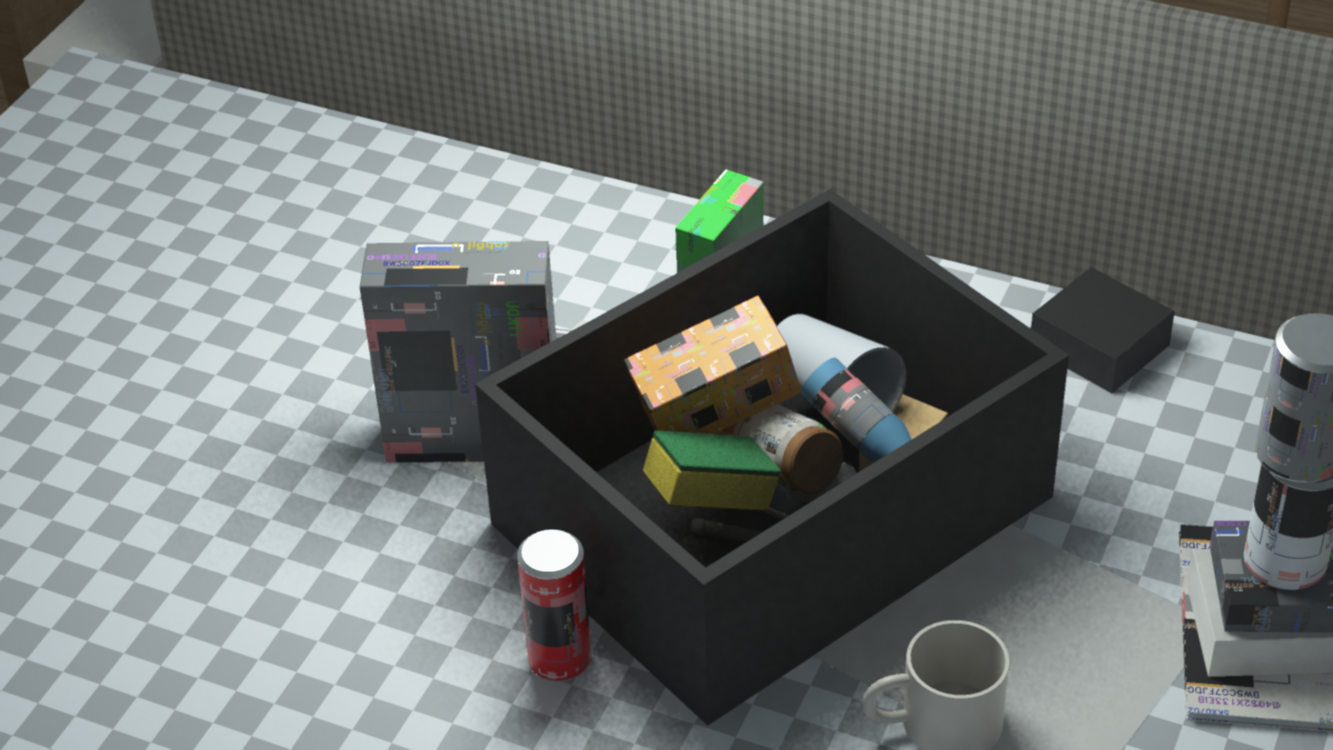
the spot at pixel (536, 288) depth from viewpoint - 2.0m
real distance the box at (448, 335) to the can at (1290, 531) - 0.7m
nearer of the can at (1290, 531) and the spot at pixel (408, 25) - the can at (1290, 531)
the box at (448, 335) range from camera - 2.1m
